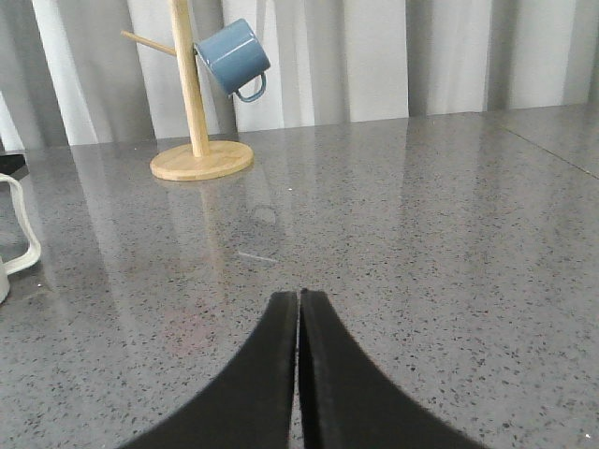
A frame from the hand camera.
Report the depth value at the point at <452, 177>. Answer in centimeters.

50.8 cm

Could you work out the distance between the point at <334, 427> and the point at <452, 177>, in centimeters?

48.3 cm

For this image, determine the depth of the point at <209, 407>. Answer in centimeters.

6.5 cm

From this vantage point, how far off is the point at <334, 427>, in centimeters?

6.0 cm

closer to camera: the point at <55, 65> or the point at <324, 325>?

the point at <324, 325>

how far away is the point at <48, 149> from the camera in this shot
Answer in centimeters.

71.6 cm

